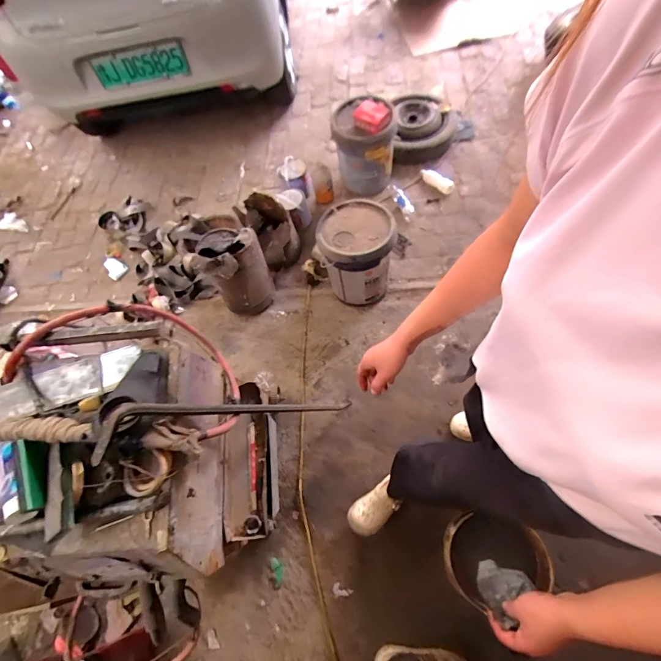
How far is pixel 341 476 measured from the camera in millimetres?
1314

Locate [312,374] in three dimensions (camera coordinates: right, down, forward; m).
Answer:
(-0.075, 0.184, 1.472)

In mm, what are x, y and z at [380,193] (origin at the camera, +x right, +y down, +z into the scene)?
(261, -717, 1863)

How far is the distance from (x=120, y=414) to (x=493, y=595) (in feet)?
2.150

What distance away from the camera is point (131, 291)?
5.738ft

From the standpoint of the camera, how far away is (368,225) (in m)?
1.347

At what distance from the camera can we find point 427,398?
54.66 inches

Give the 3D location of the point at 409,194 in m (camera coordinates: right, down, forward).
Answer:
(0.411, -0.707, 1.844)

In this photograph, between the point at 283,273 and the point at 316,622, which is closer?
the point at 316,622

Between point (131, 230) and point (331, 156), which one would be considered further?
point (331, 156)

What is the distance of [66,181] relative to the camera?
74.74 inches

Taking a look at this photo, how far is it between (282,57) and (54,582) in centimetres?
262.7

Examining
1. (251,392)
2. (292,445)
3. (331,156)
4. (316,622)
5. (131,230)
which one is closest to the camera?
(251,392)

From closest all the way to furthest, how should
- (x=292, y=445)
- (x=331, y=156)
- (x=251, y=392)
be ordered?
(x=251, y=392) < (x=292, y=445) < (x=331, y=156)

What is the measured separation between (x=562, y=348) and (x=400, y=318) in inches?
50.94

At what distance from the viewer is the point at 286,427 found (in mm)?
1404

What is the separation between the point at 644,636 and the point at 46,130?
9.490 feet

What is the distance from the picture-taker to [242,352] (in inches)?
60.37

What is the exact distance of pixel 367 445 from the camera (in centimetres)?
135.0

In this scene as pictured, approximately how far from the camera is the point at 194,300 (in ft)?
5.369

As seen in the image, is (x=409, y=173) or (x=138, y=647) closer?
(x=138, y=647)

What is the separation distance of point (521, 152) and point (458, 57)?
91.9cm

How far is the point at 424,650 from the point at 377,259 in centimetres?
124.5
